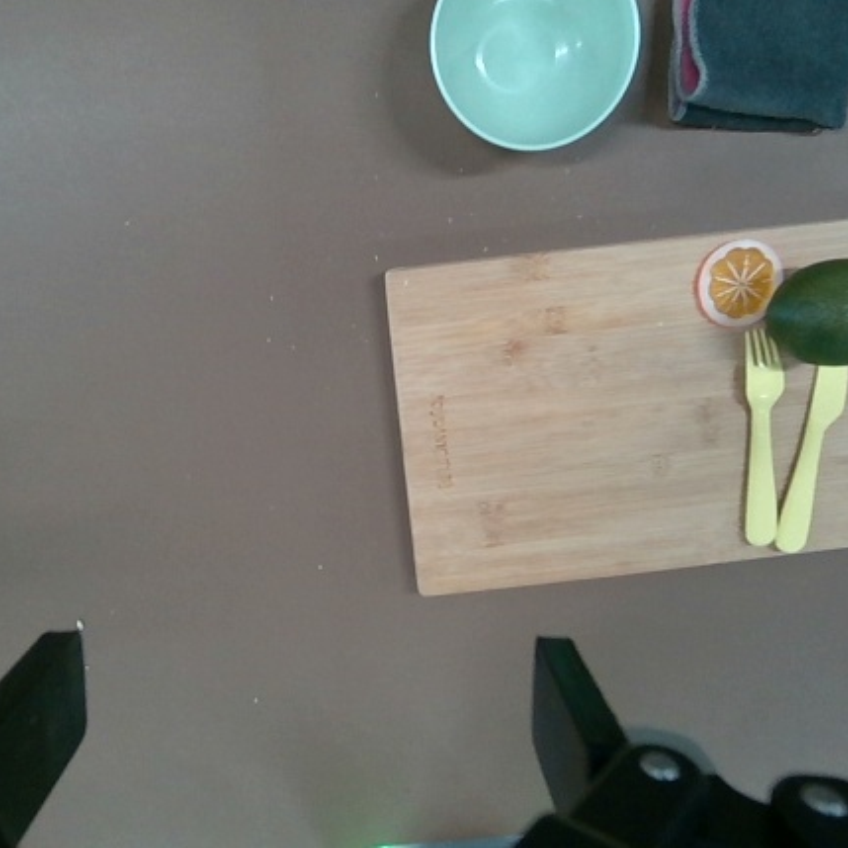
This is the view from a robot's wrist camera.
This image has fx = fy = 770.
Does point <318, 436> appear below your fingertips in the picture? No.
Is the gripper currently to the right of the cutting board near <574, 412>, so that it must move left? No
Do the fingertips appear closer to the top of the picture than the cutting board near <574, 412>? No.
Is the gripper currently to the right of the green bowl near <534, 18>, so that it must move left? No
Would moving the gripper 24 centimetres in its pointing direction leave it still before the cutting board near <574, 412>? Yes
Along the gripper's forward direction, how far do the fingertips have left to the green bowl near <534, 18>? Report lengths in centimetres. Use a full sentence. Measured along the approach axis, the fingertips are short of the green bowl near <534, 18> by 32.9 centimetres.
